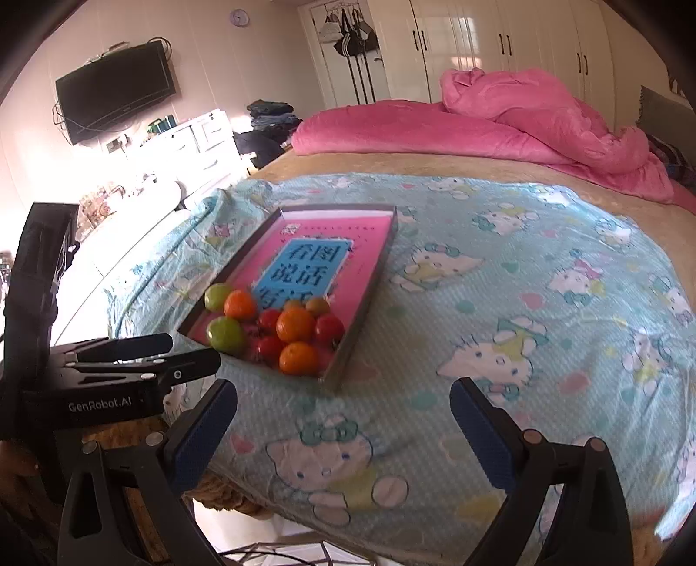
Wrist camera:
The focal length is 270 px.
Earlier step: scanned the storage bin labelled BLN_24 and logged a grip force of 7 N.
What's the range from the camera to the tray @ x=378, y=270? No need to be exact. Spell it out. Answer: thirty-two centimetres
I need the actual distance from pixel x=372, y=325 to the tray @ x=378, y=270, not the on-screen one. No need to be exact. Spell it out. Answer: seven centimetres
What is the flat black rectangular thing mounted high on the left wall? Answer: It looks like a flat-screen television.
If I'm looking through this camera, how far away is pixel x=168, y=263? No need to be exact. Spell it out. Answer: fifty-one centimetres
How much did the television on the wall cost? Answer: I can't tell its price from the picture.
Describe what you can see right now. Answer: A bedroom with a bed covered by a cartoon cat-patterned sheet, an open tray of colourful fruit on top of it, bunched bedding further back, white cabinets, and black gripper parts in the foreground.
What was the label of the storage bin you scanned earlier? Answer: The storage bin was labelled BLN_24.
